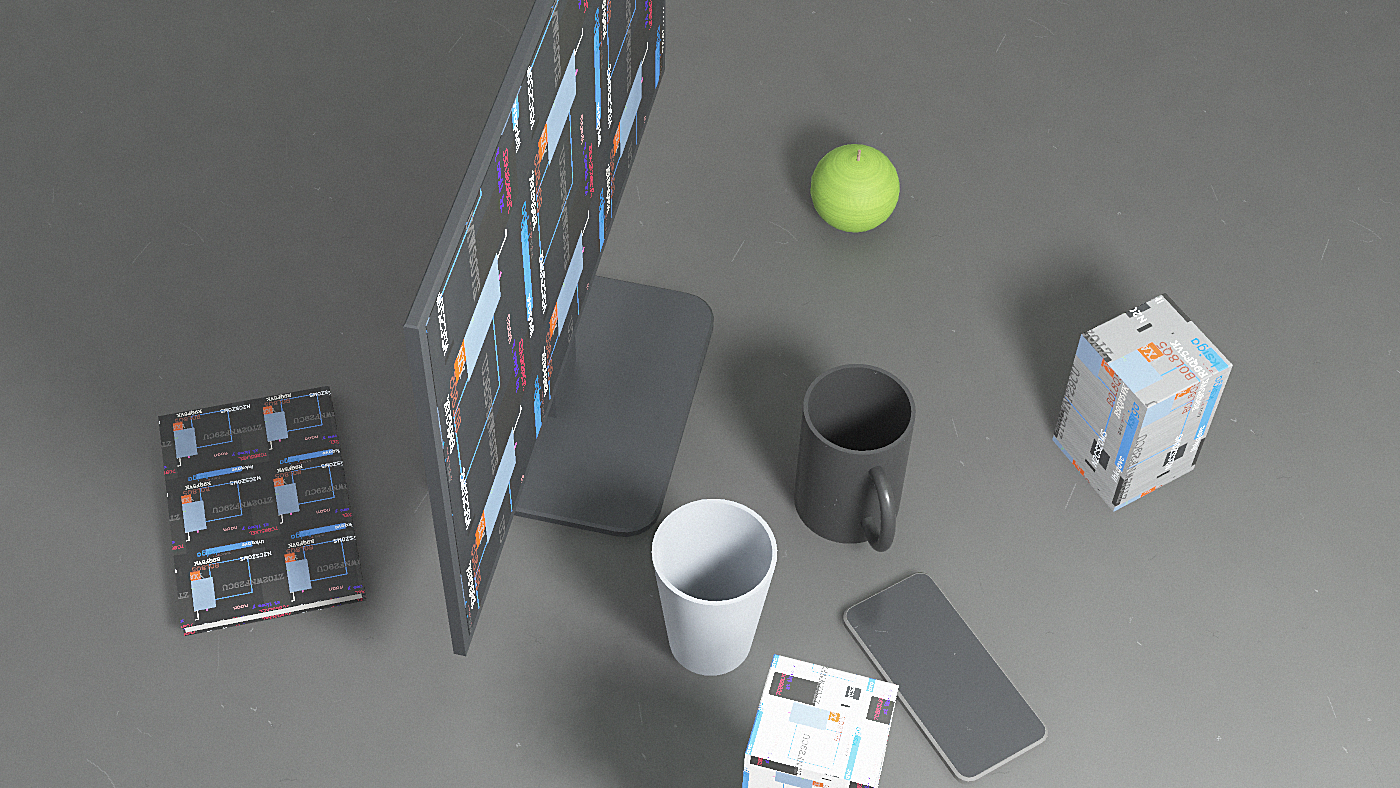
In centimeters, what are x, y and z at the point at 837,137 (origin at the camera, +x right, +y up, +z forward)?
(11.1, 20.8, 165.7)

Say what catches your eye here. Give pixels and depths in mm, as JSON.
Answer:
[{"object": "cup", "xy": [713, 569], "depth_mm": 1361}, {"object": "phone", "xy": [945, 678], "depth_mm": 1354}]

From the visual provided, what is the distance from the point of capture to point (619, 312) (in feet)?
5.024

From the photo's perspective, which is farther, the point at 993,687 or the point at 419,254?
the point at 419,254

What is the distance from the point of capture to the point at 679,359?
150.6 centimetres

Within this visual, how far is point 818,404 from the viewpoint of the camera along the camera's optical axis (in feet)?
4.585

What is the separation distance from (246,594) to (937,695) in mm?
467

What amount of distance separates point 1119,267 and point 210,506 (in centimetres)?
70.5

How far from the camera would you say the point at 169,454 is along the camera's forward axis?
1445 mm

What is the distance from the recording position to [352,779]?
4.302 feet

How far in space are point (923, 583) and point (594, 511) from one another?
0.763ft

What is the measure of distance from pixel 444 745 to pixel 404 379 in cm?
30.1

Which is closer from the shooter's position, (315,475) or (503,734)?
(503,734)

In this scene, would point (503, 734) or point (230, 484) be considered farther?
point (230, 484)

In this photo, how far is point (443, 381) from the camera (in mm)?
1080

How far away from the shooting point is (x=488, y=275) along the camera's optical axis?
113.5 centimetres

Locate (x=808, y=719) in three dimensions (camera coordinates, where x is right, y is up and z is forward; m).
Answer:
(0.060, -0.181, 1.137)

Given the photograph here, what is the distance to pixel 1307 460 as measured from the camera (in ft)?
4.841
